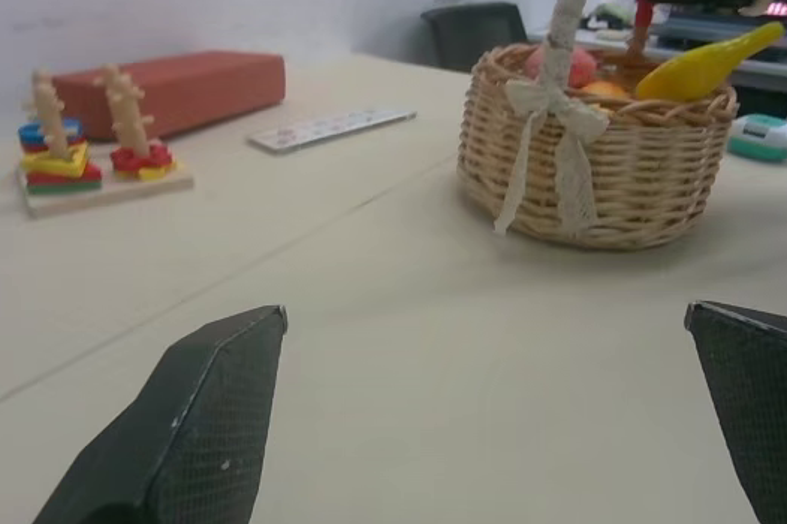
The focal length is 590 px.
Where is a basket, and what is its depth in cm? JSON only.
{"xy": [621, 181], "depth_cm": 37.1}
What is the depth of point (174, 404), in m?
0.065
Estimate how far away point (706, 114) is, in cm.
36.7
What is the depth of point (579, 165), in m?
0.362
